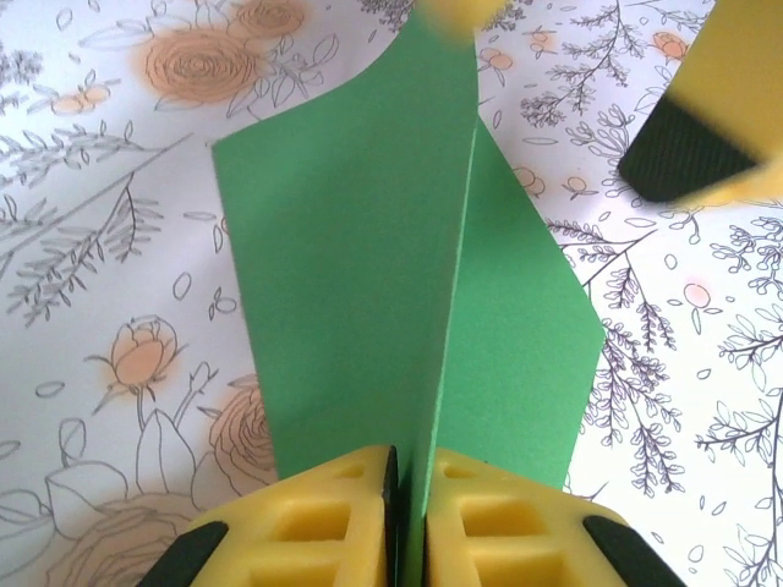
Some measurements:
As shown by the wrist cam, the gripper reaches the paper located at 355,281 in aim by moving up.
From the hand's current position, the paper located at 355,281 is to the left.
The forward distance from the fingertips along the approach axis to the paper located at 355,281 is five centimetres.
